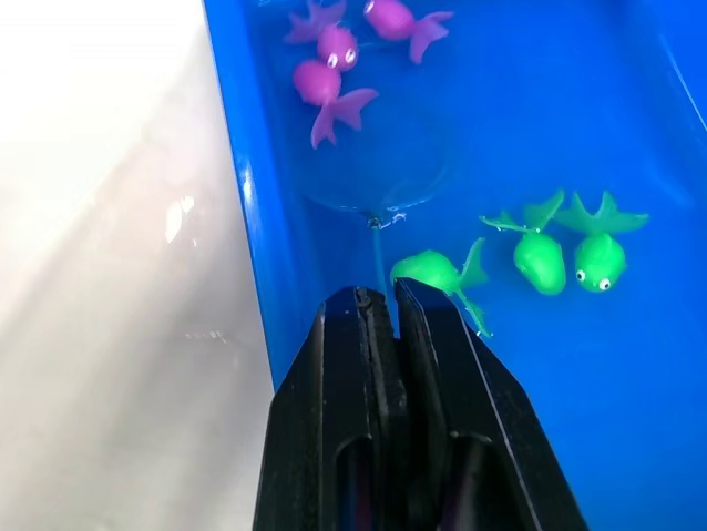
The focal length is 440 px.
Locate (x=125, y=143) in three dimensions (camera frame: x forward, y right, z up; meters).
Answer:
(0.208, -0.111, 0.059)

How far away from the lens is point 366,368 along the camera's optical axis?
0.214ft

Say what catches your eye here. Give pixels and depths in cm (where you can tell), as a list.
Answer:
- pink toy fish [331, 94]: 18.1 cm
- net [381, 183]

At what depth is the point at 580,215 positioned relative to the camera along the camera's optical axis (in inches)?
6.65

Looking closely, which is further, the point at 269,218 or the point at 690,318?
the point at 690,318

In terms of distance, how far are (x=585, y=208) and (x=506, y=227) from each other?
0.113ft

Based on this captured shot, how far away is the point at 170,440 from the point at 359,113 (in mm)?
154

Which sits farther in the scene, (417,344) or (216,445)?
(216,445)

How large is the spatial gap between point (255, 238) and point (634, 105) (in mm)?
175

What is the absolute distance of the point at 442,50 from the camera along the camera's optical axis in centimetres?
19.0

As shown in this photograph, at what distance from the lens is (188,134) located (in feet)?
0.677

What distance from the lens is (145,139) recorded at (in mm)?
208

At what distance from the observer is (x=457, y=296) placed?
0.155 m

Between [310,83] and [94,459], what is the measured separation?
0.175m

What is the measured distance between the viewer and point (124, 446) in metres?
0.172

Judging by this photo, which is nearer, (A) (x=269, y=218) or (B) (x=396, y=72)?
(A) (x=269, y=218)

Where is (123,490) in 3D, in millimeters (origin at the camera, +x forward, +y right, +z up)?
(168, -89, -88)

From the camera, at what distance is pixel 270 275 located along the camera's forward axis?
4.30 inches
